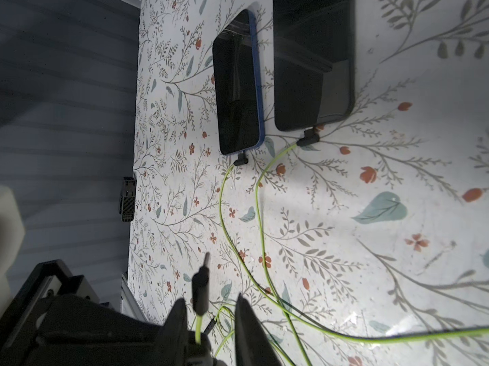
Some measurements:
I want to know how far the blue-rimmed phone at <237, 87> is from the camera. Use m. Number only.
0.270
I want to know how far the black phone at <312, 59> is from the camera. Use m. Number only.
0.197
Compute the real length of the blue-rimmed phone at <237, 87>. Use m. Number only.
0.148
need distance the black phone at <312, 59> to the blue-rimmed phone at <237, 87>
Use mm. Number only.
93
